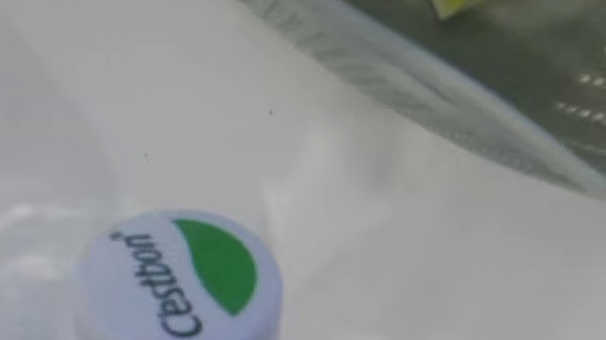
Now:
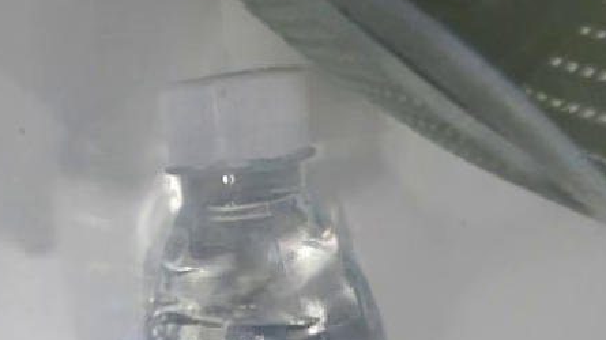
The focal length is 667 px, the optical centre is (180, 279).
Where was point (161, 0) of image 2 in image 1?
[248, 62]
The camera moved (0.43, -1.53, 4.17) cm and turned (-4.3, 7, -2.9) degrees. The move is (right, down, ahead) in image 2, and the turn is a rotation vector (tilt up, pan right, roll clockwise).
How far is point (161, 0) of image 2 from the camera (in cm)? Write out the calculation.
Match in image 1: (248, 62)
Lens distortion: small
With the camera's turn undone = (248, 62) rotated by (4.3, -7, 2.9) degrees = (179, 8)
Parallax in x = 179 - 161 = 18 px
Pixels from centre = 179 - 180 = -1 px
Depth = (focal length · move right - pixels from centre · move ahead) / parallax = (667 · 0.43 - (-1) · 4.17) / 18 = (286.81 - (-4.17)) / 18 = 290.98 / 18 = 16.2 cm
